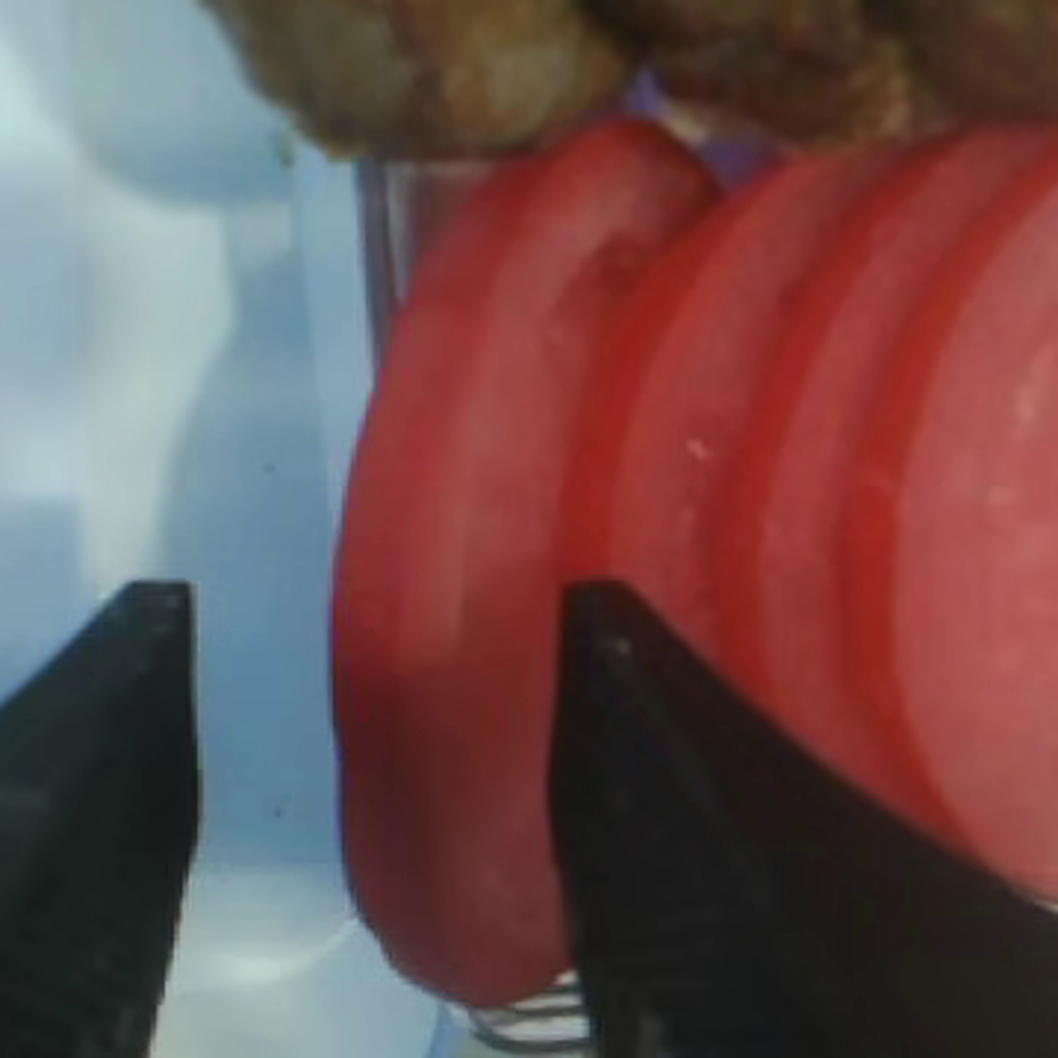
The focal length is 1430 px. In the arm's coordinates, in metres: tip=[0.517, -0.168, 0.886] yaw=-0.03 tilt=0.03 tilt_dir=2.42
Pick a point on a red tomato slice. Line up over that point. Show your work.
Red tomato slice: at (449, 526)
Where the gripper would land: (377, 689)
Offset right in the image: about 0.005 m
Offset up in the image: about 0.019 m
Image right, in the arm's axes = (cos(yaw), sin(yaw)) = (cos(-0.03), sin(-0.03)) = (1.000, -0.030)
Image up, in the arm's axes = (-sin(yaw), cos(yaw)) = (0.030, 1.000)
Move = offset right * image right + offset up * image up = 0.005 * (1.000, -0.030) + 0.019 * (0.030, 1.000) = (0.006, 0.019) m
Goal = tip + move = (0.517, -0.168) + (0.006, 0.019) = (0.523, -0.149) m
Length of the move = sqrt(0.006^2 + 0.019^2) = 0.01992 m
Lined up already (within 0.02 m)? 0.01992 < 0.02, so yes
